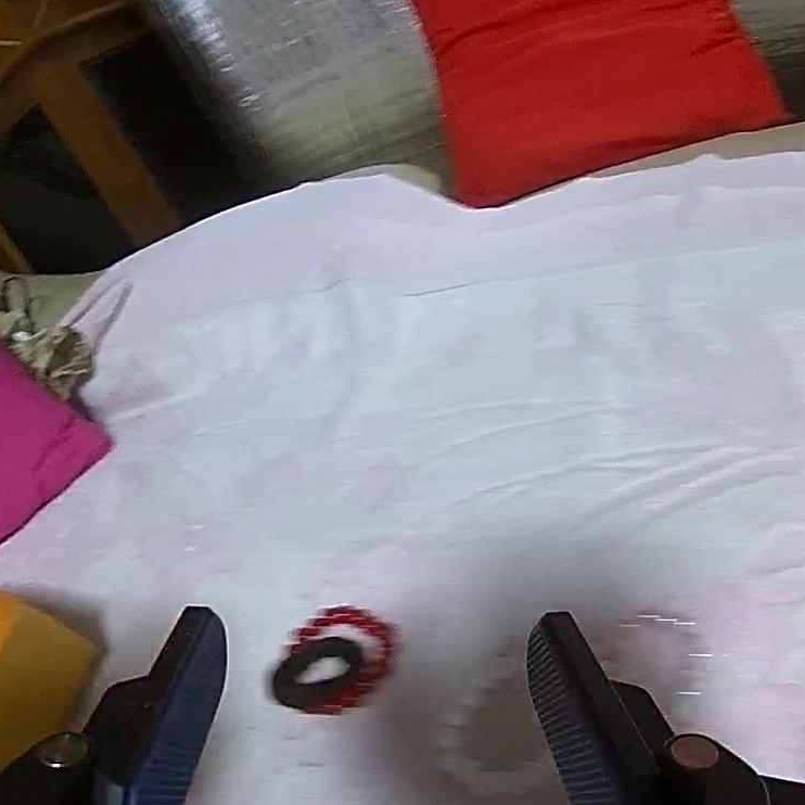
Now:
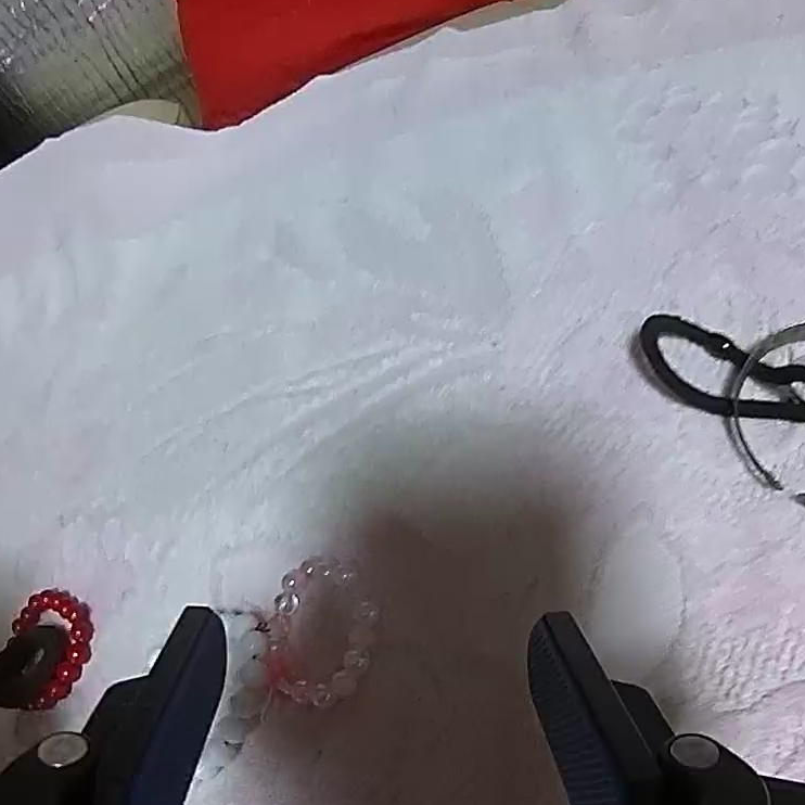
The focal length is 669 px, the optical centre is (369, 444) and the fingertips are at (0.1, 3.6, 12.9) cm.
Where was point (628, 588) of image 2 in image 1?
out of view
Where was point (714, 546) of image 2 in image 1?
out of view
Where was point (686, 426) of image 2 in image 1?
out of view
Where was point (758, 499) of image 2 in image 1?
out of view
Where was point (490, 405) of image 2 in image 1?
[795, 503]
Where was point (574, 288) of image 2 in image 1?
out of view
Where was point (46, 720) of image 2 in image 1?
[323, 725]
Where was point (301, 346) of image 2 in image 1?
[620, 428]
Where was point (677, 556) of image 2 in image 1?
out of view
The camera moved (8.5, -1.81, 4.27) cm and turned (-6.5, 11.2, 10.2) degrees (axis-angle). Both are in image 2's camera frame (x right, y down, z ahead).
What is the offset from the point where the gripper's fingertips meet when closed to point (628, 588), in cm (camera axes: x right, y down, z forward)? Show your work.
In image 1: out of view, so can't triangulate
Depth by eye: about 16.9 cm
Right of the camera: about 7.1 cm
Down from the camera: about 3.9 cm
From the fingertips = (right, down, depth) - fingertips = (7.1, 3.9, 16.9) - (0.1, 3.6, 12.9) = (7.0, 0.3, 4.0) cm
Would closing now pinch that exact spot? no
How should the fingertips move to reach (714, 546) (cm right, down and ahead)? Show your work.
In image 1: out of view, so can't triangulate
Depth by eye: about 16.5 cm
Right of the camera: about 9.5 cm
Down from the camera: about 2.8 cm
From the fingertips = (right, down, depth) - fingertips = (9.5, 2.8, 16.5) - (0.1, 3.6, 12.9) = (9.4, -0.8, 3.6) cm
Would closing now pinch that exact spot? no
